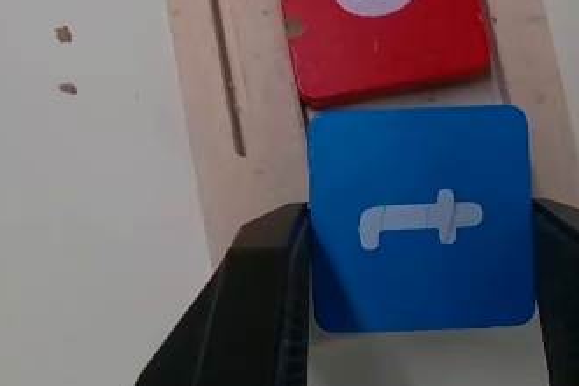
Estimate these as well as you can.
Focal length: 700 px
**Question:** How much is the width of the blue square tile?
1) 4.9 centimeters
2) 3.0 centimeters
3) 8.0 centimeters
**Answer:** 2) 3.0 centimeters

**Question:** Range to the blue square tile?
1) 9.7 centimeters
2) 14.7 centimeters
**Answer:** 1) 9.7 centimeters

